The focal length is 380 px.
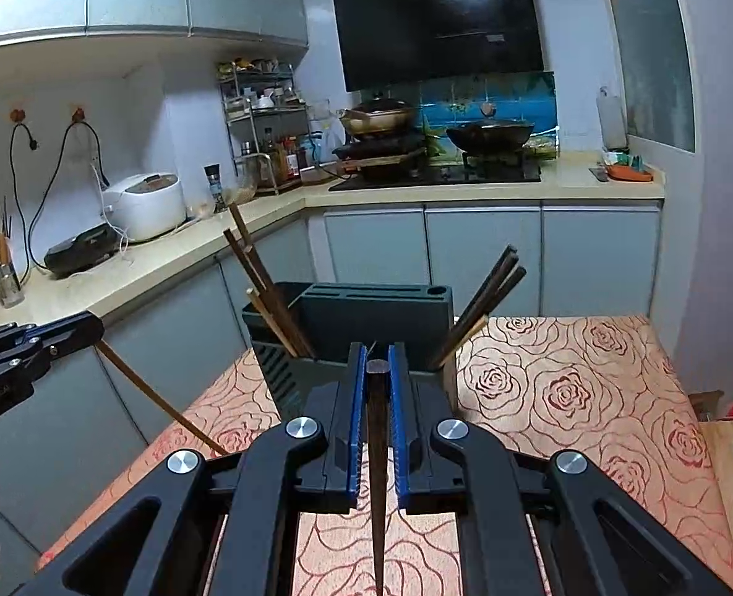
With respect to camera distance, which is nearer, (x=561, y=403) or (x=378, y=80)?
(x=561, y=403)

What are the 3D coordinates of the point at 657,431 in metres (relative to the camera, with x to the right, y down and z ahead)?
(0.318, 0.158, 0.311)

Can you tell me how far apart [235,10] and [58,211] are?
1.022m

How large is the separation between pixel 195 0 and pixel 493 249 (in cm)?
134.8

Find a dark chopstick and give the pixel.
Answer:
[378,476]

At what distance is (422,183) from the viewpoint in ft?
3.910

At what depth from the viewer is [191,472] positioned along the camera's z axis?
6.5 centimetres

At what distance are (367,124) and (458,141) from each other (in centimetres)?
33.5

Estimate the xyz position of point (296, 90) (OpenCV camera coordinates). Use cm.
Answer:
(-33.7, -96.4, 157.9)

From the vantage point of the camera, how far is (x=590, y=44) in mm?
1085

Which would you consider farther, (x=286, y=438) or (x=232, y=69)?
(x=232, y=69)

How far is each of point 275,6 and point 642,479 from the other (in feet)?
6.301

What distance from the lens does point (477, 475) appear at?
0.214 ft

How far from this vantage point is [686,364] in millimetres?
742

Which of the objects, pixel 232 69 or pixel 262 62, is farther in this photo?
pixel 262 62

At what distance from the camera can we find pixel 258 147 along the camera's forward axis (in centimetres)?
139.2

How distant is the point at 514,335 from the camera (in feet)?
1.793

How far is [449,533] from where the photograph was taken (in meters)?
0.287
